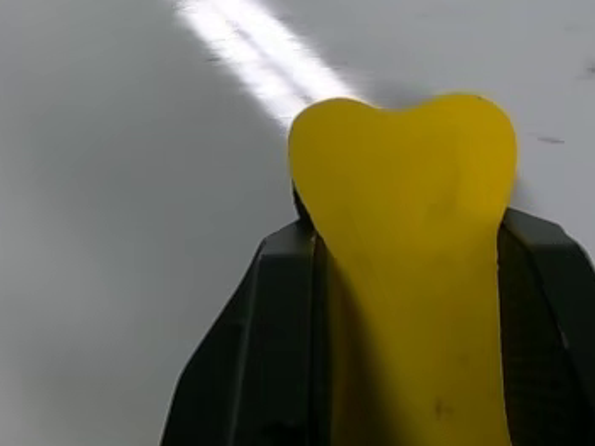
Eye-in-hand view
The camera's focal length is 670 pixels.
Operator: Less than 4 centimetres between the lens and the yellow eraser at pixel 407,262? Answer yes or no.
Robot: no
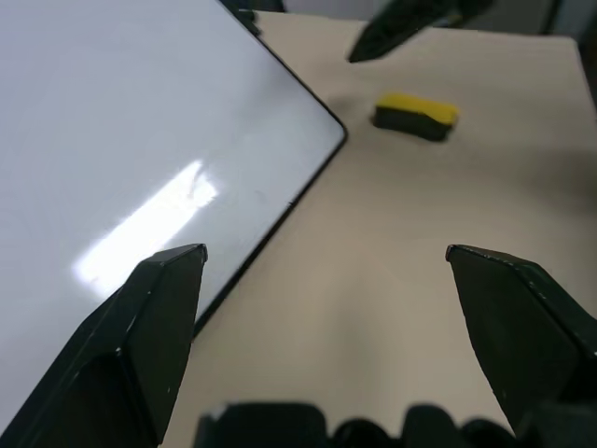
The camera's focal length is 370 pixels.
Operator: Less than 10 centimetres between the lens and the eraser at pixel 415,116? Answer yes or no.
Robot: no
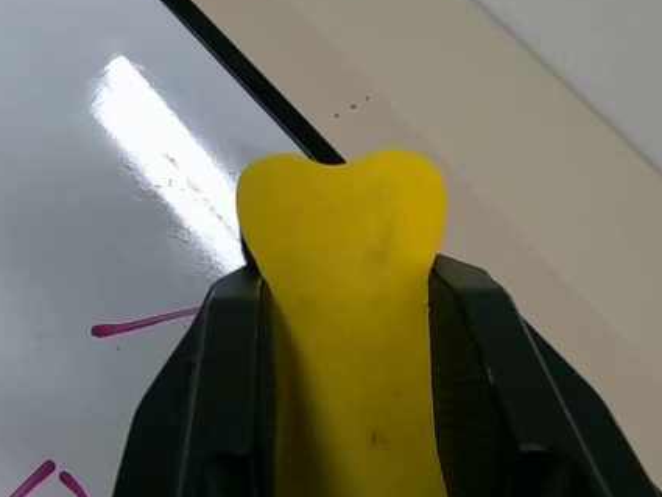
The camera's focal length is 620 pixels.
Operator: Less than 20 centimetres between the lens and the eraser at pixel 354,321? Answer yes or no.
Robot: yes
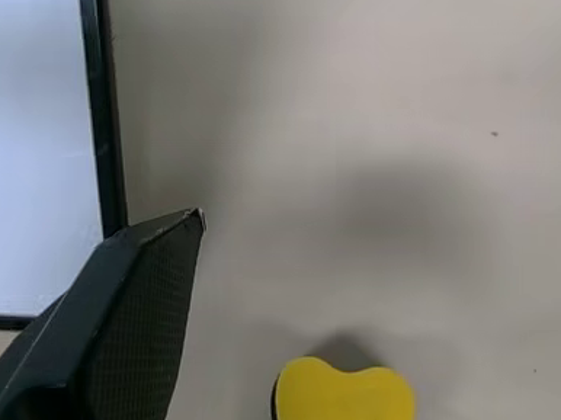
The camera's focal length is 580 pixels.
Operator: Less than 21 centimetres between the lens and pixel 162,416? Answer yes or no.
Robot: yes
